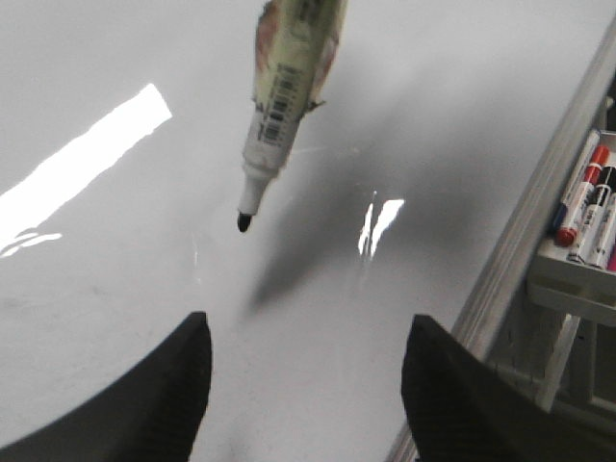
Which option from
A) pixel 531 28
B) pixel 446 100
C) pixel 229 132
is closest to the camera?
pixel 229 132

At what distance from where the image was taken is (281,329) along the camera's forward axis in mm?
199

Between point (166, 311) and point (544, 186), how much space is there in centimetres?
21.9

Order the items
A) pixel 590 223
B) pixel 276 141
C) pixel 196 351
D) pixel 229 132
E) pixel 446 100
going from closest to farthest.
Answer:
pixel 196 351
pixel 276 141
pixel 229 132
pixel 446 100
pixel 590 223

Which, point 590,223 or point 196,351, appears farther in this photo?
point 590,223

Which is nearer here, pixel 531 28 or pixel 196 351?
pixel 196 351

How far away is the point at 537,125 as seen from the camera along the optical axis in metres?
0.301

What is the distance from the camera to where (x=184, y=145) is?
8.98 inches

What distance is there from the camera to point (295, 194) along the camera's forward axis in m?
0.226

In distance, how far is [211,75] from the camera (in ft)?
0.805

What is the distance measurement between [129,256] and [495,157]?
0.672 ft

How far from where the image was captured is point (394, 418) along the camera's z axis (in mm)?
196

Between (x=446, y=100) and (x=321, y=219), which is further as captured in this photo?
(x=446, y=100)

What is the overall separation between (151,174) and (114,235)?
3.3 cm

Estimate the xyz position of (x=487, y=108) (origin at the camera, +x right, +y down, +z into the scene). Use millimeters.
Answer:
(109, -63, 291)

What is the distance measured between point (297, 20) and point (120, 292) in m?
0.128

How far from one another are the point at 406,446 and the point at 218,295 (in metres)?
0.097

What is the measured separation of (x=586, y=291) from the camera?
1.381ft

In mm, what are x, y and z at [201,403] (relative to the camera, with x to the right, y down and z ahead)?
(-24, 43, 106)

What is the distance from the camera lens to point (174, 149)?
0.227 m

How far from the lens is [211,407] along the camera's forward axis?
0.181 meters

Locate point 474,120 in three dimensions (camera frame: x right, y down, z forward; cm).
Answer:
(9.8, -5.4, 28.3)

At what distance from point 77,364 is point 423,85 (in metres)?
0.228
